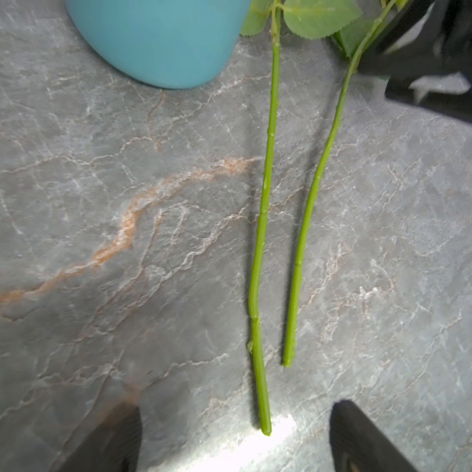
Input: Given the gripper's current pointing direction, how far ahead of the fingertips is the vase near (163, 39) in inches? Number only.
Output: 4.4
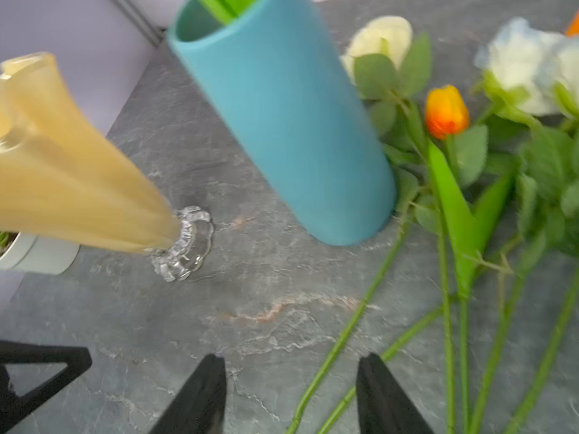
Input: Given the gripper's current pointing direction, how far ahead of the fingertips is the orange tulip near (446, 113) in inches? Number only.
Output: 8.1
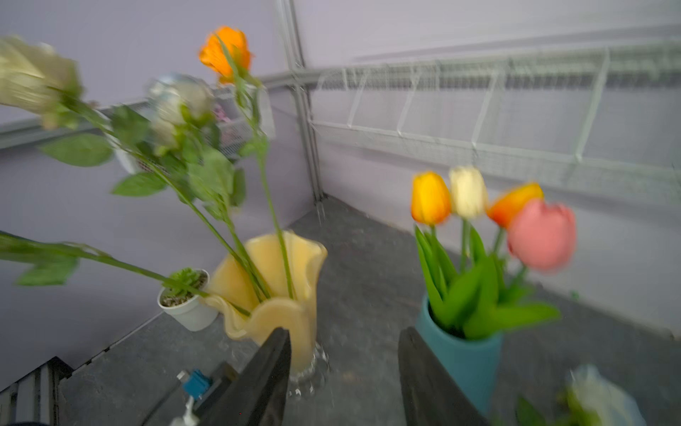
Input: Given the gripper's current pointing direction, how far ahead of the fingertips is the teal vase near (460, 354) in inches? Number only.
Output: 2.8
